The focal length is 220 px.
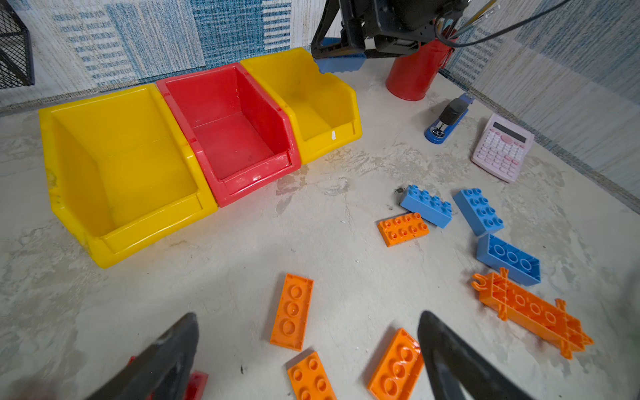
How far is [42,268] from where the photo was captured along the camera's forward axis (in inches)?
9.32

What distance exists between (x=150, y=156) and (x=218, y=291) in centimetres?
21.2

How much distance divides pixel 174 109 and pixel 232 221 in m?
0.15

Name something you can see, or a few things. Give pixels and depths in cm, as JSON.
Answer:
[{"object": "pink calculator", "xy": [502, 150], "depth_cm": 40.9}, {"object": "blue stapler", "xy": [447, 119], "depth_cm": 38.6}, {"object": "orange brick", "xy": [403, 228], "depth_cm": 29.9}]

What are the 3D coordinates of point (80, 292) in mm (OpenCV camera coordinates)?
(-232, 96, 229)

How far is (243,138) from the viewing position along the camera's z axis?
1.198 feet

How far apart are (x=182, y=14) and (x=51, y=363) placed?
0.49 metres

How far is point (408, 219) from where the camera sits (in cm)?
31.0

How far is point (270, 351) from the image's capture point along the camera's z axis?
22.2 cm

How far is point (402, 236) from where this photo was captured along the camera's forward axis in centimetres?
29.5

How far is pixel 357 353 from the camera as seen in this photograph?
22.9cm

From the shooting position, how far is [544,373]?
0.24 metres

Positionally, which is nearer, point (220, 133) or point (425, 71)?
point (220, 133)

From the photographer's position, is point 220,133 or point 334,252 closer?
point 334,252

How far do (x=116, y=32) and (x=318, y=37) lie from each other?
372 millimetres

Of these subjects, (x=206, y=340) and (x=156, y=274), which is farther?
(x=156, y=274)

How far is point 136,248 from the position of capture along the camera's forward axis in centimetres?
23.0

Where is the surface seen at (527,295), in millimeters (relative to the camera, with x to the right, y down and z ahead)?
(257, 112, 261)
